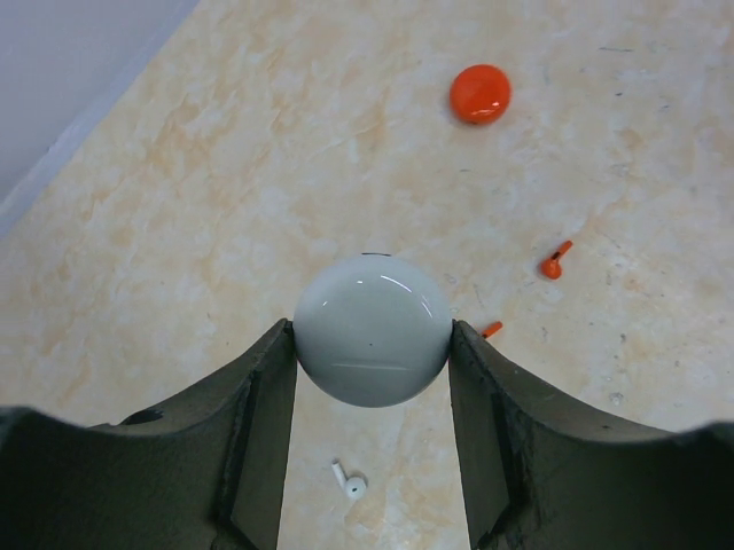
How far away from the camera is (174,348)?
0.403 meters

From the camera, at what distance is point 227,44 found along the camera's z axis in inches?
17.52

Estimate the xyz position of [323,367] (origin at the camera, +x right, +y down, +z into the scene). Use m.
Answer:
(-0.014, 0.027, 0.132)

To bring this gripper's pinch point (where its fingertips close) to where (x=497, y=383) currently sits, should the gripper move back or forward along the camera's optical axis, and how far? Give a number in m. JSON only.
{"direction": "back", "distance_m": 0.056}

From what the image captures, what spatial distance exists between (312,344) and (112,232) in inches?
15.64

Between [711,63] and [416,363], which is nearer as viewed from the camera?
[416,363]

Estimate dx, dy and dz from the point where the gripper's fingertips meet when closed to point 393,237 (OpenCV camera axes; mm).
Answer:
(17, -51, 223)

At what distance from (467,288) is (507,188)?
86 mm

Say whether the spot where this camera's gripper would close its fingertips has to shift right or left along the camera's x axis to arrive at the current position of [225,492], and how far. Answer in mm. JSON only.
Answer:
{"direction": "left", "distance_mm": 26}

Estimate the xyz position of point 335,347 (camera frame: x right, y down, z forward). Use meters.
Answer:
(-0.011, 0.021, 0.129)

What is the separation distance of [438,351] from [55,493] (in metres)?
0.102

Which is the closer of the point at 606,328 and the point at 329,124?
the point at 606,328

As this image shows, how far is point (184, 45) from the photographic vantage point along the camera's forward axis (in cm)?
45.8

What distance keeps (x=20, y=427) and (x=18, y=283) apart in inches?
21.18

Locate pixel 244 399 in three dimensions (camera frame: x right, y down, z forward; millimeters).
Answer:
(-26, 25, 89)

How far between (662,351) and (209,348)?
0.359 m

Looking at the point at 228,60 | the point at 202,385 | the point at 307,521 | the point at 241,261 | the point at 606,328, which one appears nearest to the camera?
the point at 202,385

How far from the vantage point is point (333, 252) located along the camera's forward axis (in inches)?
15.08

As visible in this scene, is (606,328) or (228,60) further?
(228,60)

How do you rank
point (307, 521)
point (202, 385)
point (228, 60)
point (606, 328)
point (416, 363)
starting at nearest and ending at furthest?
point (202, 385)
point (416, 363)
point (606, 328)
point (307, 521)
point (228, 60)

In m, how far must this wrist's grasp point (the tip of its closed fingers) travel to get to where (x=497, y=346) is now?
0.215

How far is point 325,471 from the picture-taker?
1.162 feet

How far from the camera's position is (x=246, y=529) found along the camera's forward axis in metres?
0.088

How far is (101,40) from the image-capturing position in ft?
1.429

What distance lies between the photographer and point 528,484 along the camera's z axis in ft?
0.234

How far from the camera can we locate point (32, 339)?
44.2 centimetres

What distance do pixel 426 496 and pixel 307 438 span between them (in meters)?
0.102
